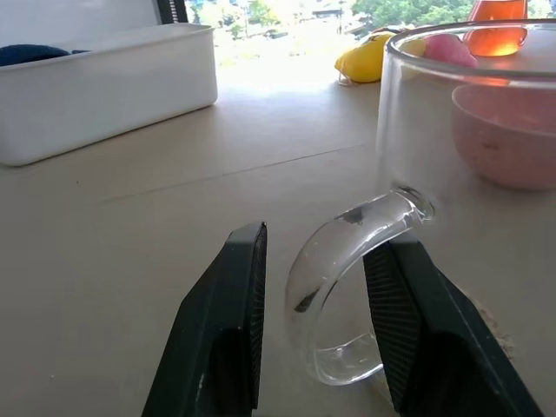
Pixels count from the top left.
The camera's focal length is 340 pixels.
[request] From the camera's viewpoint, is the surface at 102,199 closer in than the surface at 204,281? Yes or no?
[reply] No.
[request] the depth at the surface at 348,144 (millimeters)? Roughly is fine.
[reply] 346
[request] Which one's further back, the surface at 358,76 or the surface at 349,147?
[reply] surface at 358,76
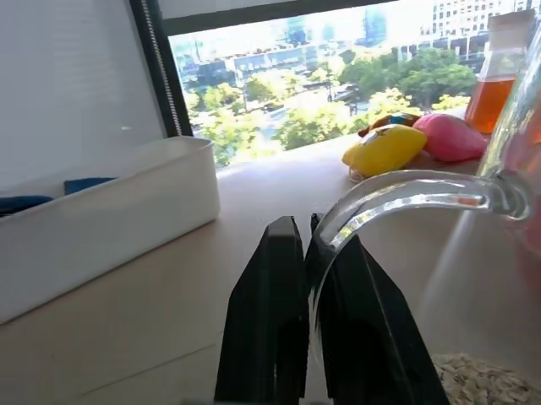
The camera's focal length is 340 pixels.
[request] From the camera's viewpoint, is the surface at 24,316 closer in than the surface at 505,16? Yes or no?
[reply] Yes.
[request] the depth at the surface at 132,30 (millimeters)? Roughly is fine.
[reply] 600
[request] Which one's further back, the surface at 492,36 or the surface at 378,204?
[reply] surface at 492,36
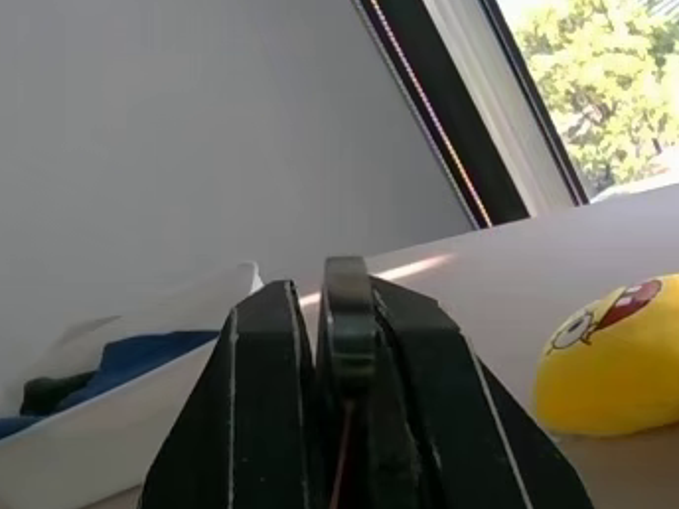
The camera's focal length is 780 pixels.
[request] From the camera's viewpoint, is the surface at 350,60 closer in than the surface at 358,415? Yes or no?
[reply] No.
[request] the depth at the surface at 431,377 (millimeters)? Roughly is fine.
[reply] 73
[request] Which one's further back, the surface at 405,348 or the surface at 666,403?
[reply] surface at 666,403
